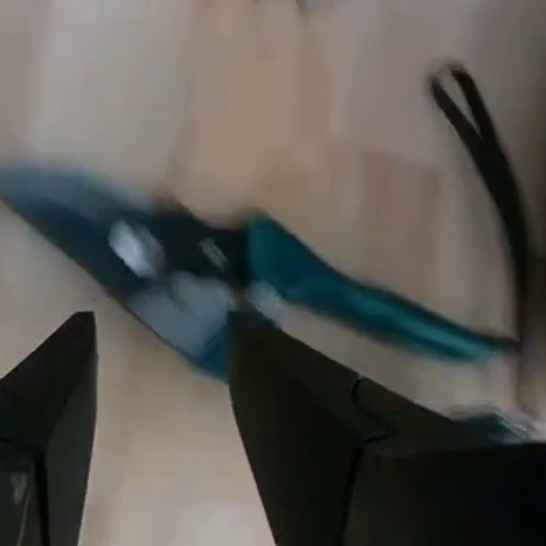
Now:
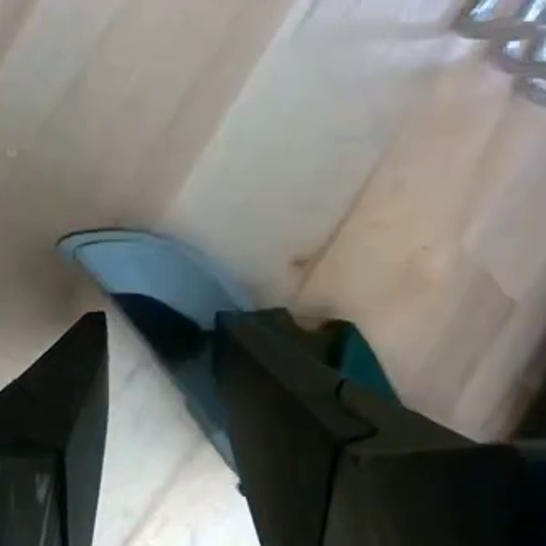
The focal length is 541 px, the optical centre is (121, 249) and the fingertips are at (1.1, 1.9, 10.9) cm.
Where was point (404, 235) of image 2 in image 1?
[259, 136]
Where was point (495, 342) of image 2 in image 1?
[437, 212]
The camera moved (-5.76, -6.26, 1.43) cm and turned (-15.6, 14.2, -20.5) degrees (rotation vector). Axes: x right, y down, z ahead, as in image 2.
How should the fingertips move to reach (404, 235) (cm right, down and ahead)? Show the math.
Same point in image 1: (259, 136)
Lens distortion: small
Corrected for the turn = (259, 136) rotated by (15.6, -14.2, 20.5) degrees = (189, 16)
Disparity in y = 16 − 235 = -219 px
Pixels from centre = 16 − 249 = -233 px
Depth = (focal length × move down − pixels from centre × move ahead) ÷ disparity = (541 × (-6.26) − (-233) × 1.43) ÷ (-219) = (-3386.66 − (-333.19)) ÷ (-219) = -3053.47 ÷ (-219) = 13.9 cm
Right of the camera = (x − centre x) × depth ÷ focal length = (404 − 121) × 13.9 ÷ 541 = 7.3 cm
Down from the camera = (y − centre y) × depth ÷ focal length = (235 − 249) × 13.9 ÷ 541 = -0.4 cm
Offset = (right, down, depth) − fingertips = (7.3, -0.4, 13.9) − (1.1, 1.9, 10.9) = (6.2, -2.3, 3.0) cm
Between the fingers? no
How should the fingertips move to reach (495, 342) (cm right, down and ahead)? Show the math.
Same point in image 1: (437, 212)
Lens distortion: small
Corrected for the turn = (437, 212) rotated by (15.6, -14.2, 20.5) degrees = (304, 157)
Disparity in x = 304 − 495 = -191 px
Pixels from centre = 304 − 121 = 183 px
Depth = (focal length × move right − pixels from centre × move ahead) ÷ disparity = (541 × (-5.76) − 183 × 1.43) ÷ (-191) = (-3116.16 − 261.69) ÷ (-191) = -3377.85 ÷ (-191) = 17.7 cm
Right of the camera ≈ 12.4 cm
Down from the camera ≈ 3.1 cm
Offset = (right, down, depth) − fingertips = (12.4, 3.1, 17.7) − (1.1, 1.9, 10.9) = (11.3, 1.2, 6.8) cm
Between the fingers? no
